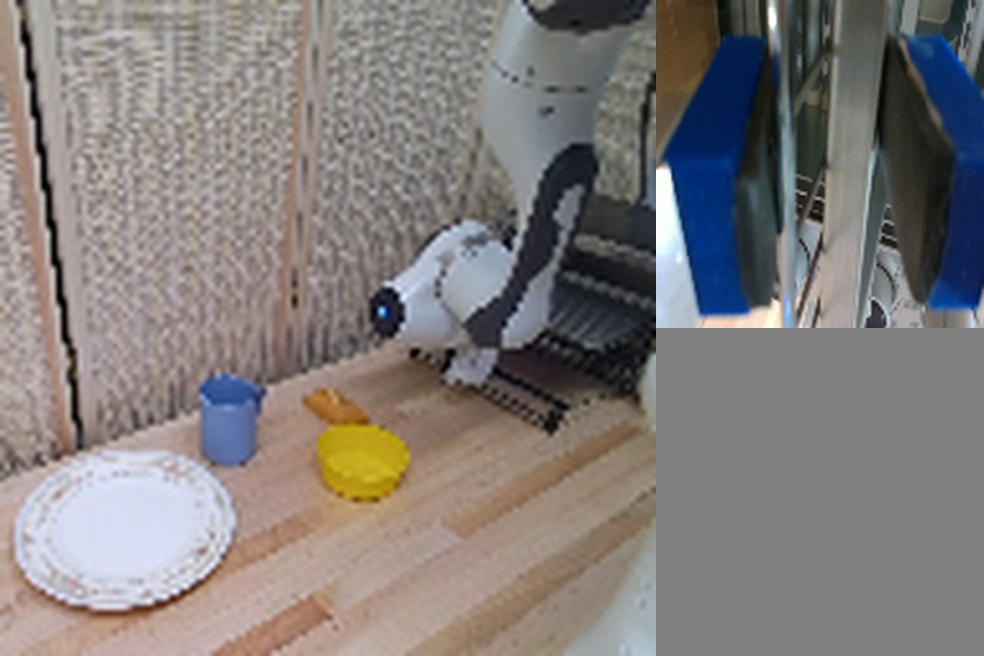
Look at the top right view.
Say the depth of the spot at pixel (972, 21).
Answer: ~0.253 m.
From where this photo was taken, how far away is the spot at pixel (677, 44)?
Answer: ~0.160 m.
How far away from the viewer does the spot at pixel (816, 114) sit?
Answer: ~0.315 m.
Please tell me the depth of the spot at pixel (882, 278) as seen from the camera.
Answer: ~0.231 m.
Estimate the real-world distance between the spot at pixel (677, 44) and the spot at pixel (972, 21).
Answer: ~0.217 m.
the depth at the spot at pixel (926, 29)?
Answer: ~0.400 m.
